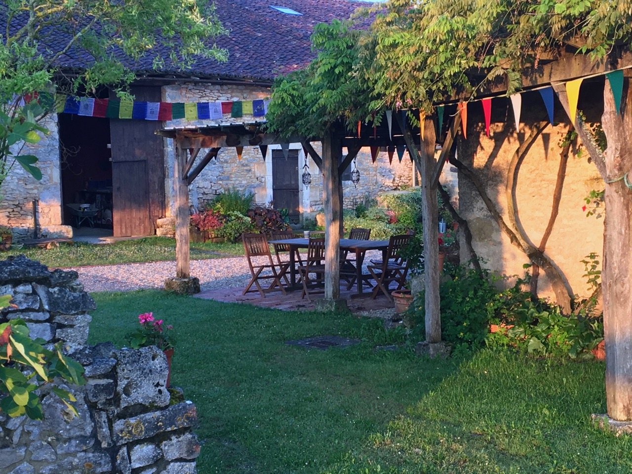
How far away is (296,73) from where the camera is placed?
293 inches

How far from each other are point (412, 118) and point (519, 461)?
3.22 m

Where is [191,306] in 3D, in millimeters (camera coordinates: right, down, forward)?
(-1678, 934, 9039)

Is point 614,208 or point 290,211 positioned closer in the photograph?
point 614,208

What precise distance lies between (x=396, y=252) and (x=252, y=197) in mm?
9060

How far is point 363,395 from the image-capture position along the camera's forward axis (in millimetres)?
5191

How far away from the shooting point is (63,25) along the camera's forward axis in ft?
24.6

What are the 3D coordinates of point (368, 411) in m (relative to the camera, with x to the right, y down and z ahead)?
(0.38, 1.25, 4.80)

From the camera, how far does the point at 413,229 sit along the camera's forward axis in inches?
693

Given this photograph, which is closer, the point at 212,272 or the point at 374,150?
the point at 374,150

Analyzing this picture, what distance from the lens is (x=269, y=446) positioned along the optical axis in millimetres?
4203

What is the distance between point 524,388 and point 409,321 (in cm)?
197

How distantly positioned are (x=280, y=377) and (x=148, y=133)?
39.6ft

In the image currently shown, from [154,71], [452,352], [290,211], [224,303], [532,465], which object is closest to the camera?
[532,465]

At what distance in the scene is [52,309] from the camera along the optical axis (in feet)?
10.3

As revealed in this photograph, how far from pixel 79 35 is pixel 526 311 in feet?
17.2

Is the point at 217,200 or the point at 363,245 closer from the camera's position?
the point at 363,245

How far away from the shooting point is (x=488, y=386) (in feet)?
17.0

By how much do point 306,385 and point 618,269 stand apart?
2.53 meters

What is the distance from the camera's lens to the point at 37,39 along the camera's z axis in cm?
753

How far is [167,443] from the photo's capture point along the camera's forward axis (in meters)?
3.16

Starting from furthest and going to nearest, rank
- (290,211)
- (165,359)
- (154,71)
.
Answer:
(290,211), (154,71), (165,359)

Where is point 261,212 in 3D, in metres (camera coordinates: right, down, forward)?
(-1.39, -0.62, 17.17)
